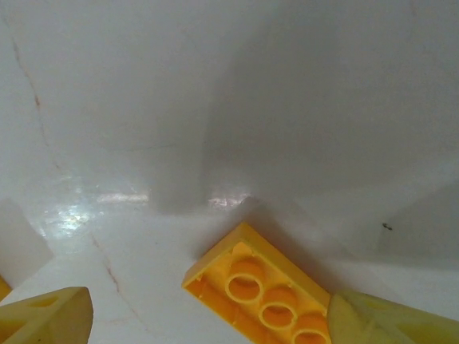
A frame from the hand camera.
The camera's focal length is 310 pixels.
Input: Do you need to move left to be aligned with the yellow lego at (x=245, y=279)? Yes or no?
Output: No.
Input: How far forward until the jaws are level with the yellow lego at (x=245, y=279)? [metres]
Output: 0.016m.
